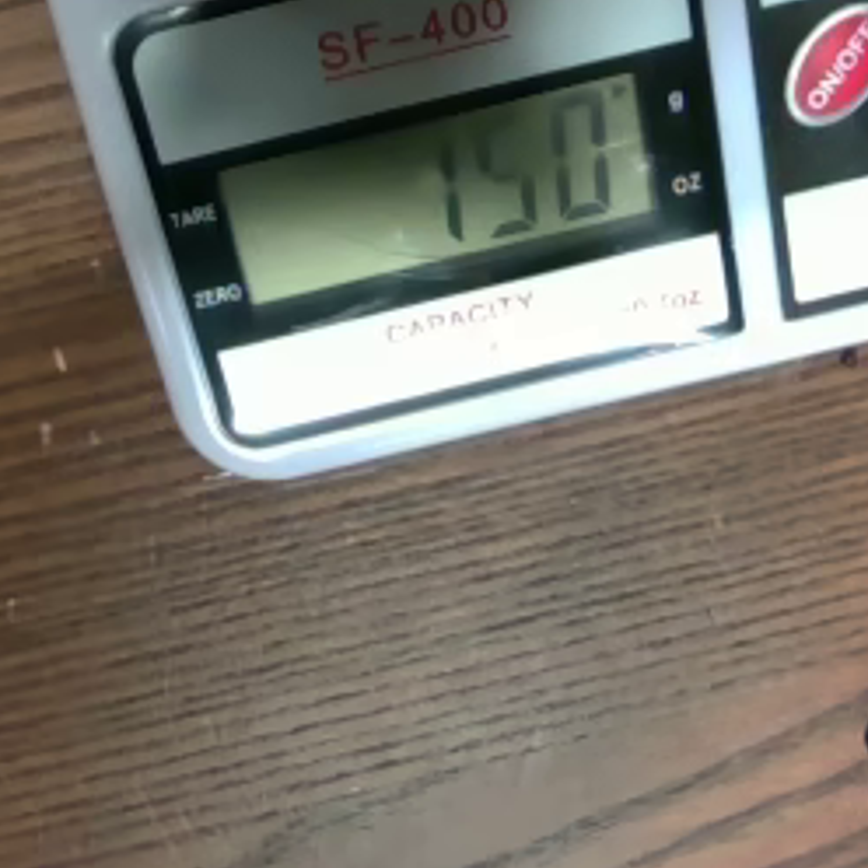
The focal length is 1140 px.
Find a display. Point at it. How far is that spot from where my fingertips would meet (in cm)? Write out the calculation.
Where the fingertips would meet: pixel (366, 677), depth ≈ 9.5 cm
Display: pixel (449, 187), depth ≈ 13.9 cm
Forward = object depth - fingertip depth = 13.9 - 9.5 = 4.4 cm
Right of the fingertips ≈ 1.0 cm
Down from the fingertips ≈ -4.4 cm
Straight-line distance = √(forward² + right² + down²) = √(4.4² + 1.0² + (-4.4)²) = 6.3 cm
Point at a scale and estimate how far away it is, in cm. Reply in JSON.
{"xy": [642, 75], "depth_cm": 13.7}
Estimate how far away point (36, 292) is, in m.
0.158
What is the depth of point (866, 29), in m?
0.137
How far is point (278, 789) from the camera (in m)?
0.174
